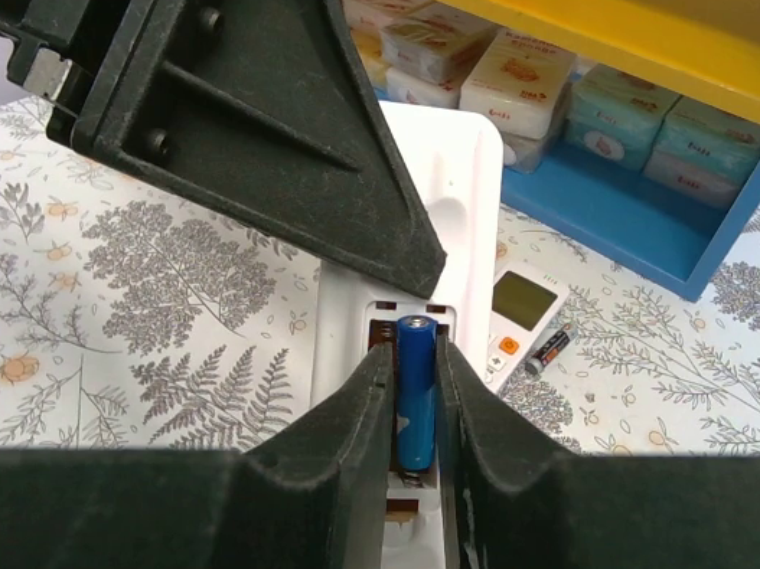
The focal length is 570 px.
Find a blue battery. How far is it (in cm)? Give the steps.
Location: (414, 329)
Opposite edges: (416, 316), (416, 470)
Size in the image = 470 - 316 = 154 px
True size ~ 4.0 cm
Depth = focal length * true size / size in the image = 570 * 4.0 / 154 = 14.8 cm
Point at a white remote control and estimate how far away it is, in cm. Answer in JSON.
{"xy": [529, 296], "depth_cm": 34.9}
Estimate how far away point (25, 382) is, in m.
0.318
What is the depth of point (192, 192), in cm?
12.3
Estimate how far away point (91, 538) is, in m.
0.031
